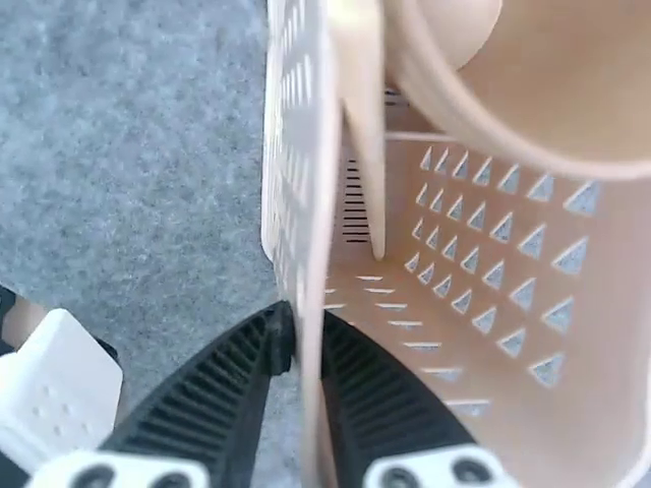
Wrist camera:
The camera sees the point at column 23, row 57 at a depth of 18 cm.
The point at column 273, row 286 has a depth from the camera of 24 cm.
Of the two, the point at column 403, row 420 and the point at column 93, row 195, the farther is the point at column 93, row 195.
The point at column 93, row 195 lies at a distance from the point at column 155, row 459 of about 15 cm.
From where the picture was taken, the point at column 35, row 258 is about 20 cm away.
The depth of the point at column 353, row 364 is 10 cm.
